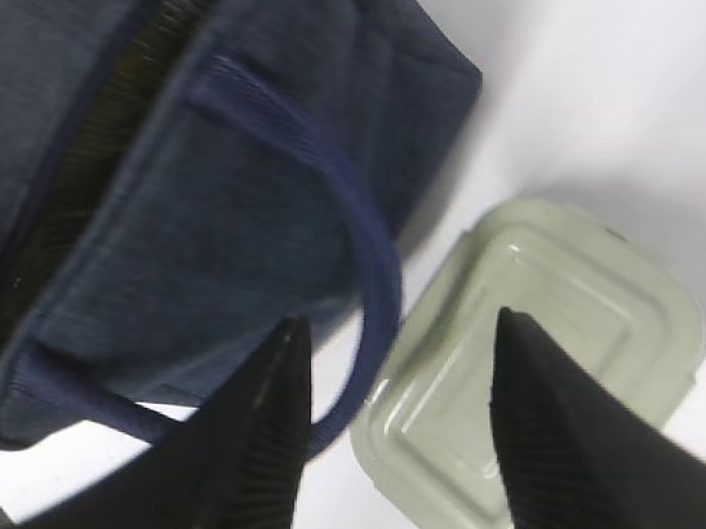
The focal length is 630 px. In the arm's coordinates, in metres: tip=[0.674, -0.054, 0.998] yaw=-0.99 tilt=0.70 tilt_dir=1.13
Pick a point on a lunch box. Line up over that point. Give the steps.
Lunch box: pixel (558, 288)
Where the gripper would land: (565, 334)
Gap right in the picture ≈ 0.006 m
Gap up in the picture ≈ 0.020 m
Picture right, in the arm's axes = (cos(yaw), sin(yaw)) = (cos(-0.99), sin(-0.99)) = (0.549, -0.836)
Picture up, in the arm's axes = (-sin(yaw), cos(yaw)) = (0.836, 0.549)
Move = gap right * picture right + gap up * picture up = 0.006 * (0.549, -0.836) + 0.020 * (0.836, 0.549) = (0.020, 0.006) m
New position = tip + move = (0.674, -0.054) + (0.020, 0.006) = (0.694, -0.048) m
Distance to move = sqrt(0.020^2 + 0.006^2) = 0.021 m
Lined up before moving (within 0.02 m)? 0.021 >= 0.02, so no
